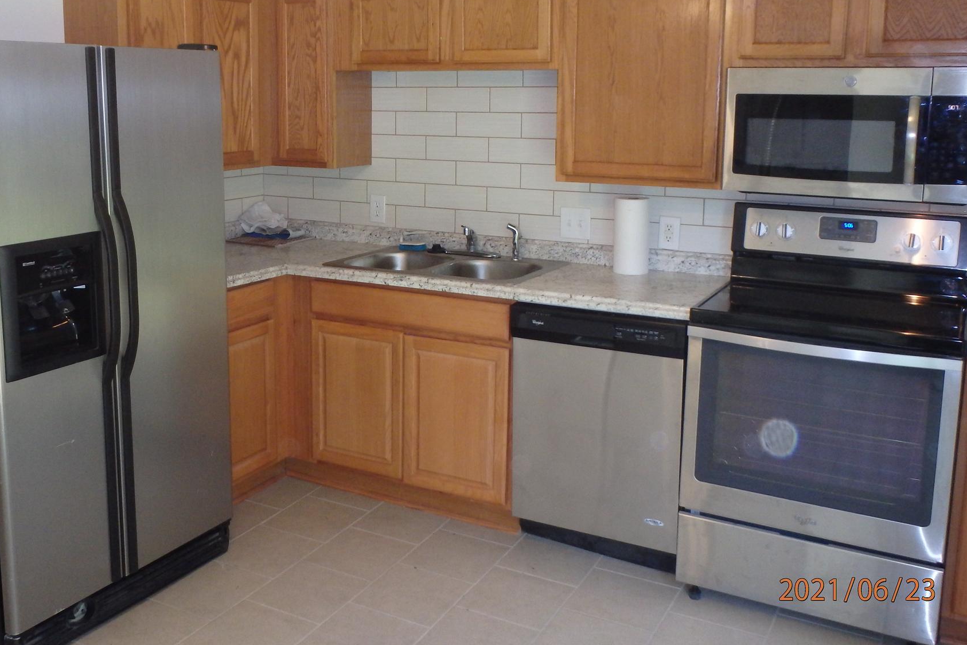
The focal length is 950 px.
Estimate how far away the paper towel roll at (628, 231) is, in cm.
361.8
